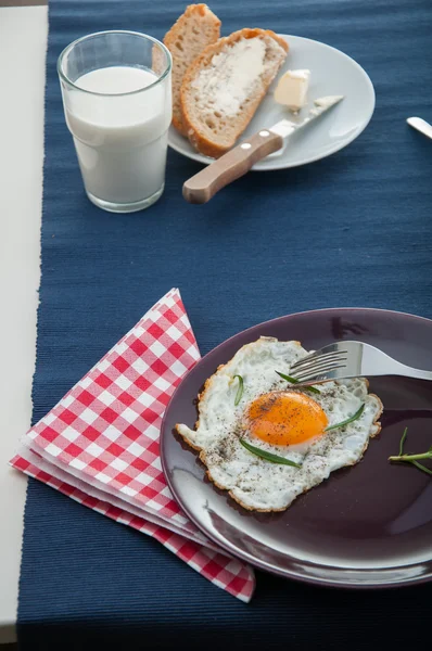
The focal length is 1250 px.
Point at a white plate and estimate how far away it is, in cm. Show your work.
Location: (325, 127)
Opposite edges: (201, 162), (368, 77)
Size in the image = sqrt((368 - 201)^2 + (162 - 77)^2) = 187 px
True size: about 15.1 cm
Distance = focal length * true size / size in the image = 1250 * 15.1 / 187 = 100.9 cm
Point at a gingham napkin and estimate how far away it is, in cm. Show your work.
Location: (127, 441)
Opposite edges: (108, 354), (218, 586)
Size in the image = sqrt((218 - 108)^2 + (586 - 354)^2) = 257 px
True size: about 16.0 cm
Distance = focal length * true size / size in the image = 1250 * 16.0 / 257 = 77.8 cm
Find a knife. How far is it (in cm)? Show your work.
Location: (249, 154)
Opposite edges: (183, 196), (342, 96)
Size in the image = sqrt((342 - 183)^2 + (196 - 96)^2) = 188 px
True size: about 14.0 cm
Distance = focal length * true size / size in the image = 1250 * 14.0 / 188 = 93.1 cm
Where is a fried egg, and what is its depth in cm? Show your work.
Location: (278, 425)
Opposite edges: (180, 434), (378, 417)
Size in the image = sqrt((378 - 180)^2 + (434 - 417)^2) = 199 px
True size: about 12.1 cm
Distance = focal length * true size / size in the image = 1250 * 12.1 / 199 = 76.0 cm
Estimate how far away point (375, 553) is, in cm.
71.7
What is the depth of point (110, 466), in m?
0.767
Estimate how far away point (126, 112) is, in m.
0.888
